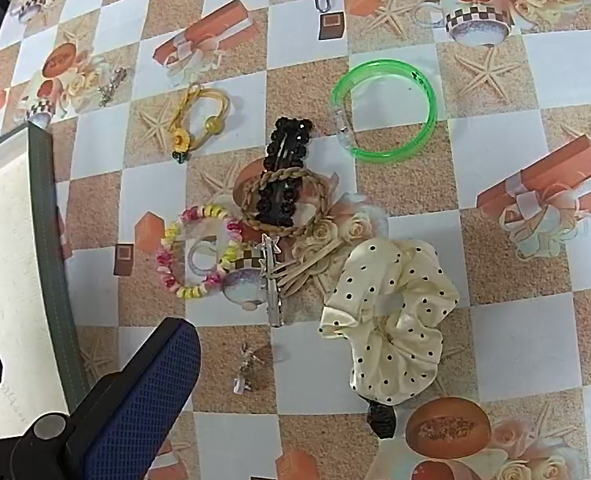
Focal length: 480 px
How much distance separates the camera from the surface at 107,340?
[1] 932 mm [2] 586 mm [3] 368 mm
3
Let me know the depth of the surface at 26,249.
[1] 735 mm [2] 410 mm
2
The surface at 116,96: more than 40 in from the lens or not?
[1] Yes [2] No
2
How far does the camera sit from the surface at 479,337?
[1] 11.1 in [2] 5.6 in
1
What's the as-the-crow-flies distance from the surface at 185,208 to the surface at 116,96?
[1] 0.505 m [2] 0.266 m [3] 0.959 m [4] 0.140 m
4
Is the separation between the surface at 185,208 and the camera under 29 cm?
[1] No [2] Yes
1
